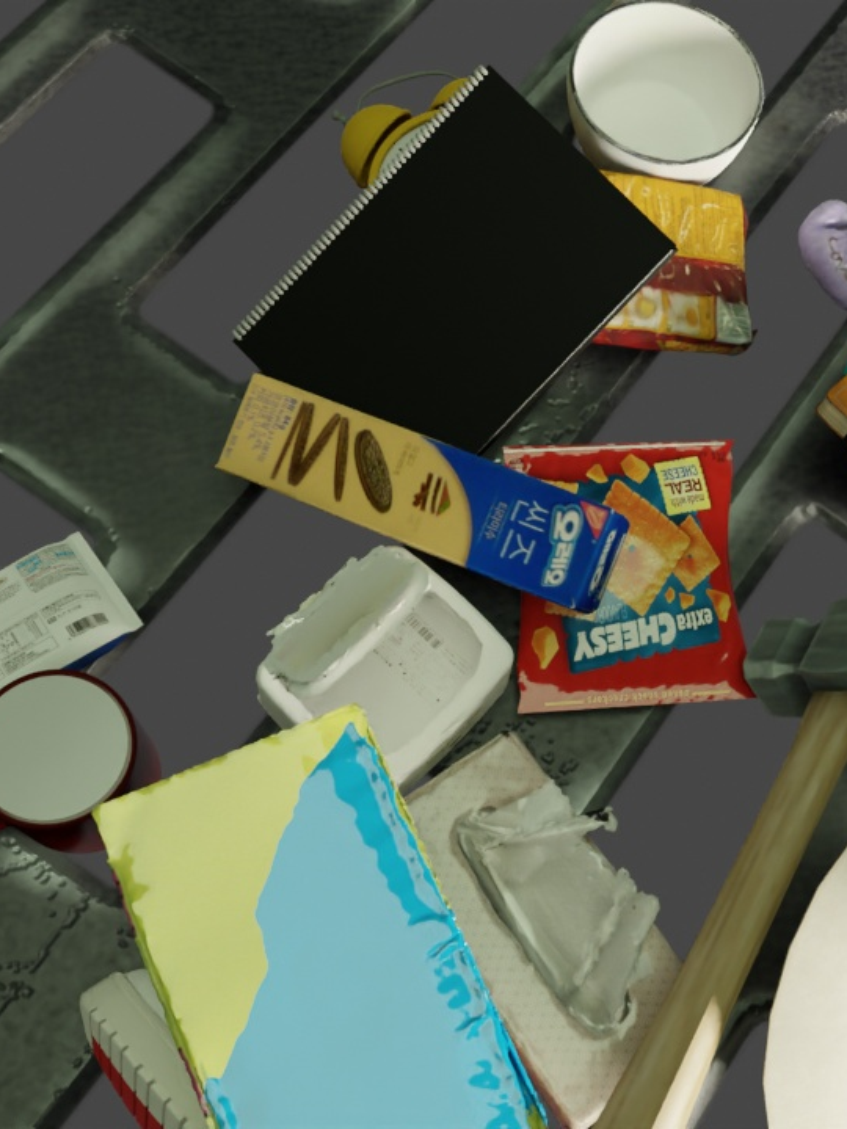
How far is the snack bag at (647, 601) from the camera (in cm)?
78.1
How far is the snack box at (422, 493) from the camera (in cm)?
74.3
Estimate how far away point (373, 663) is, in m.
0.65
